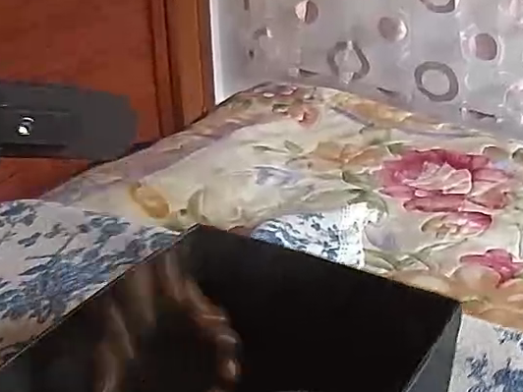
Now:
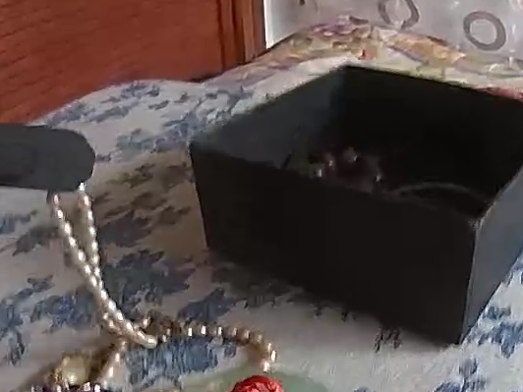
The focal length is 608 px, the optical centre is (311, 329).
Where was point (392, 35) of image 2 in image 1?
[335, 95]
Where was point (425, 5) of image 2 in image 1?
[375, 55]
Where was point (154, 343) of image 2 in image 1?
out of view
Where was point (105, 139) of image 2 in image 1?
out of view
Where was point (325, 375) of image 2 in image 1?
out of view
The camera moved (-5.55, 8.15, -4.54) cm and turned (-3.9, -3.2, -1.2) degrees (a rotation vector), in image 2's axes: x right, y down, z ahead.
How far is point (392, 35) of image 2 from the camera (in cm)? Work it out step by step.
Same point in image 1: (335, 95)
Lens distortion: too large to triangulate
Depth ≈ 137.3 cm
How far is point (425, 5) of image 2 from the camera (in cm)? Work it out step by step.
Same point in image 1: (375, 55)
Lens distortion: too large to triangulate
Depth ≈ 195.1 cm
